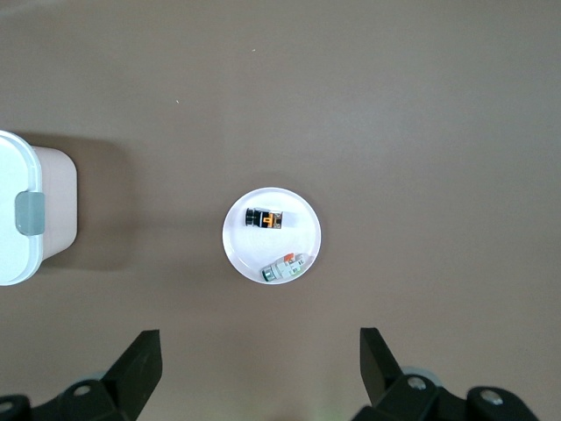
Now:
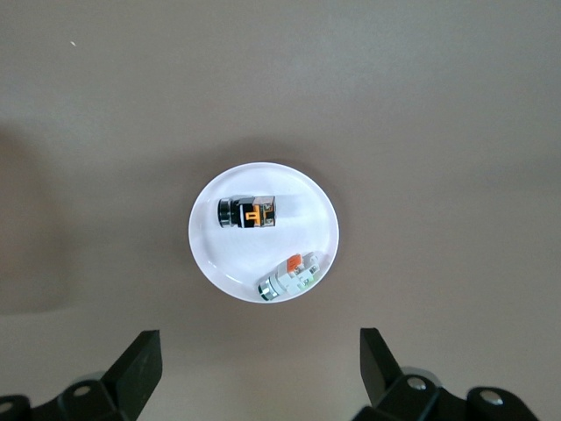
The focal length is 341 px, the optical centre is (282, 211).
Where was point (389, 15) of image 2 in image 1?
[365, 114]
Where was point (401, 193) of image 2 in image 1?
[364, 221]
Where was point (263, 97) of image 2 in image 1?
[285, 149]
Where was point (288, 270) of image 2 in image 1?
[284, 261]
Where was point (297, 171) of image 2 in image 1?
[300, 197]
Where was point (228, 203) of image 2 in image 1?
[253, 210]
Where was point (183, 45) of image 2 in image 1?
[243, 112]
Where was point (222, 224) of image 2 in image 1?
[247, 224]
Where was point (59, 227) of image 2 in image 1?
[136, 212]
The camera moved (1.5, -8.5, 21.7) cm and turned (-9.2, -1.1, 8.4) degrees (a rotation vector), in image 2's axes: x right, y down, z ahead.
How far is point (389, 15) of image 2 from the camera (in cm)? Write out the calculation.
In image 1: (365, 114)
Lens distortion: small
Corrected for the turn = (365, 114) rotated by (9.2, 1.1, -8.4) degrees = (357, 38)
Shift in x = 357 - 389 = -32 px
Pixels from centre = 357 - 282 = 75 px
Depth = (focal length · move right - pixels from centre · move ahead) / shift = (341 · 1.5 - 75 · 21.7) / (-32) = (511.5 - 1627.5) / (-32) = -1116 / (-32) = 34.9 cm
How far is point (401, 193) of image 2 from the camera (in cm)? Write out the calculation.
In image 1: (364, 221)
Lens distortion: small
Corrected for the turn = (364, 221) rotated by (9.2, 1.1, -8.4) degrees = (368, 153)
Shift in y = 153 - 193 = -40 px
Pixels from centre = 153 - 211 = -58 px
Depth = (focal length · move down - pixels from centre · move ahead) / shift = (341 · (-8.5) - (-58) · 21.7) / (-40) = (-2898.5 - (-1258.6)) / (-40) = -1639.9 / (-40) = 41.0 cm
